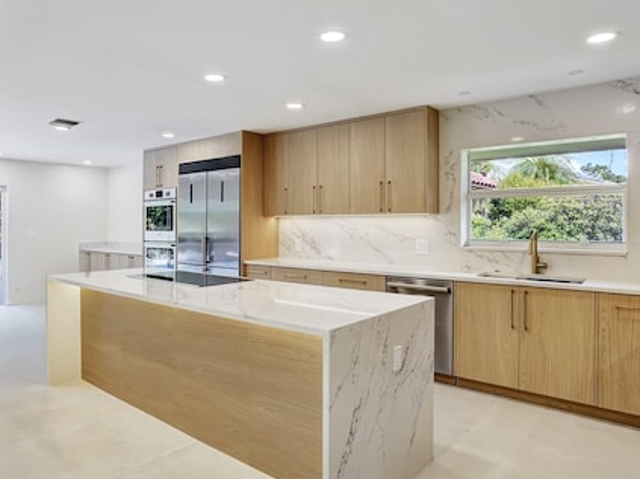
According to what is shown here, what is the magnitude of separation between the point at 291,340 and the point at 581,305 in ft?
7.00

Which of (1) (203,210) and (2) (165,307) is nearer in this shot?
(2) (165,307)

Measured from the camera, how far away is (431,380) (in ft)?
8.51

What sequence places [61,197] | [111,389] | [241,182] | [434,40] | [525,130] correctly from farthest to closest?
[61,197]
[241,182]
[525,130]
[111,389]
[434,40]

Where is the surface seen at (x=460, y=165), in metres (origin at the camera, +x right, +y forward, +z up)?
(1.26, 4.31, 0.68)

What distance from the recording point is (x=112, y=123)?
4564 millimetres

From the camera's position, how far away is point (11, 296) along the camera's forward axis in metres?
6.82

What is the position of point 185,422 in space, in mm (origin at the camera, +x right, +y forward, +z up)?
(-832, 2800, -1119)

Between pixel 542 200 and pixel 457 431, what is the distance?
2.08m

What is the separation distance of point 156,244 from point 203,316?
147 inches

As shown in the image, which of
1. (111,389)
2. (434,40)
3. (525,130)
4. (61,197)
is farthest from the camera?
(61,197)

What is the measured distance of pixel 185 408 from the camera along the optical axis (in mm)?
2801

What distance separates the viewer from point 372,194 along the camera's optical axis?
14.7ft

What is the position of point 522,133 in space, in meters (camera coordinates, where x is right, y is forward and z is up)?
(1.67, 3.98, 0.89)

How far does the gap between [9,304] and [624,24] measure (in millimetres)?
7991

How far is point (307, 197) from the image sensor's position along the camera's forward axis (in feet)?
16.2

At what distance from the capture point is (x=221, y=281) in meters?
3.16

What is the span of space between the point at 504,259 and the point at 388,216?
116 centimetres

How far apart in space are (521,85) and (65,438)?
12.9ft

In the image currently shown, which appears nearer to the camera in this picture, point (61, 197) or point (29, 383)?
point (29, 383)

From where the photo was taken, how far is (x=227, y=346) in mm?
2556

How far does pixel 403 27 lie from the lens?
246 cm

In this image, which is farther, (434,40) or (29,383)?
(29,383)
